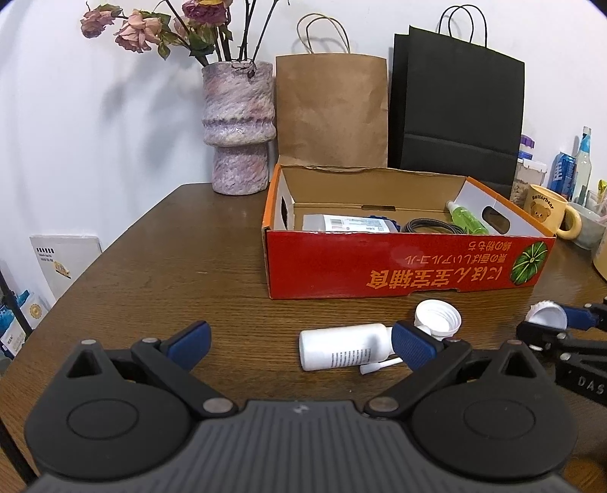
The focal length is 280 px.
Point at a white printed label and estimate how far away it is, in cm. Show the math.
Pixel: (334, 223)
Edge pixels: (325, 222), (386, 224)
Apparent span = √((386 − 325)² + (224 − 222)²) = 61 px
Physical span ≈ 5.5 cm
Distance = focal length × physical span / apparent span = 280 × 5.5 / 61 = 25.2 cm
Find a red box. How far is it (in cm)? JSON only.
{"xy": [306, 264], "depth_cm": 23.1}
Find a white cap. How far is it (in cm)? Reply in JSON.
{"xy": [435, 314], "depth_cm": 21.4}
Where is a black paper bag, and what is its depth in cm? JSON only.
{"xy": [458, 94], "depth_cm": 37.8}
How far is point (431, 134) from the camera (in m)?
0.419
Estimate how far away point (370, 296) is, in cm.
25.6
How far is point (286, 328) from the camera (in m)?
0.223
